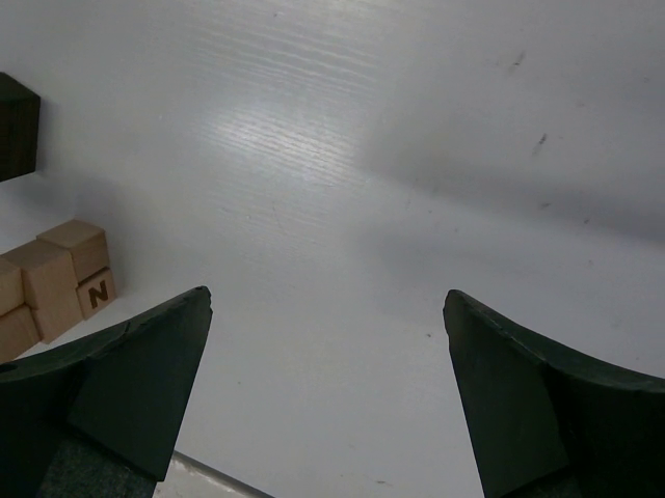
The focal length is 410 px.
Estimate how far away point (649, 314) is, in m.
0.197
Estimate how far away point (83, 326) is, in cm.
35.1
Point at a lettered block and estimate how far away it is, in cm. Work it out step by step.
Pixel: (96, 293)
Edge pixels: (80, 303), (114, 283)
Size in pixels = sqrt((114 - 80)**2 + (303 - 283)**2) = 39 px
Actual size ~ 2.8 cm
Distance = focal length * actual size / size in pixels = 410 * 2.8 / 39 = 29.4 cm
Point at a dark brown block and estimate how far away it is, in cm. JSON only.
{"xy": [19, 103], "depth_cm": 24.2}
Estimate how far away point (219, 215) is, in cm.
25.1
